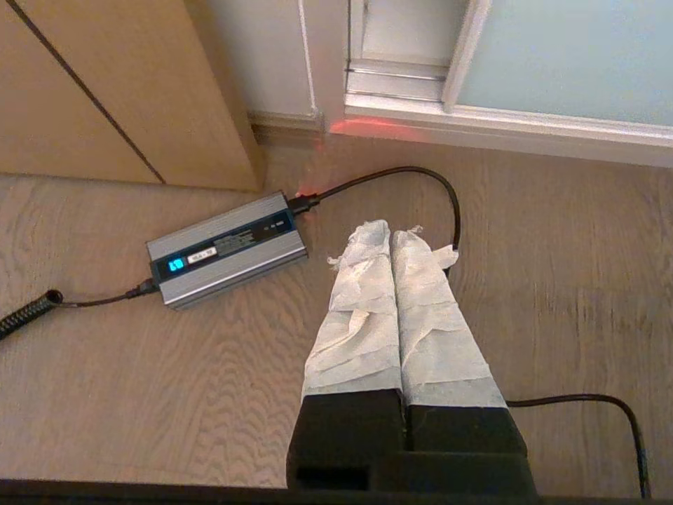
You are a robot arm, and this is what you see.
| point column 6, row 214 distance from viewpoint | 78.4 centimeters |
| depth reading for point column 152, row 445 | 68.0 centimeters |
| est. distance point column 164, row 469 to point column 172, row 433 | 5.1 centimeters |
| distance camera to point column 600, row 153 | 79.4 centimeters |
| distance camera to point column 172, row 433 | 68.5 centimeters |
